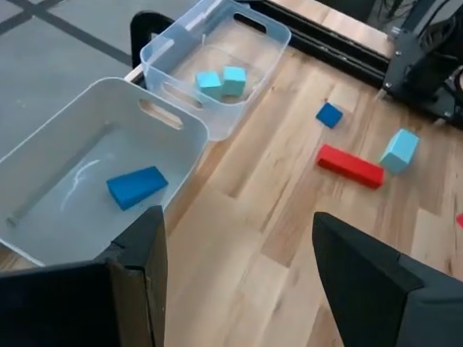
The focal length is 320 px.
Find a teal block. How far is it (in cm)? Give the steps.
Position in the image: (400, 149)
Endpoints: (388, 172), (410, 132)
Size in pixels = √((410 − 388)² + (172 − 132)²) = 46 px
Real size ≈ 6.9 cm
Depth = focal length × real size / size in pixels = 320 × 6.9 / 46 = 48.0 cm
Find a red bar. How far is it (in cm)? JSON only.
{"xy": [349, 162], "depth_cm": 43.5}
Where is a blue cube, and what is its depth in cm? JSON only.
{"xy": [330, 114], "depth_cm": 48.1}
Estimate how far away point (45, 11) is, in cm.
172.9
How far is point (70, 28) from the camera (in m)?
1.696
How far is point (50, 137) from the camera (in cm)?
31.3
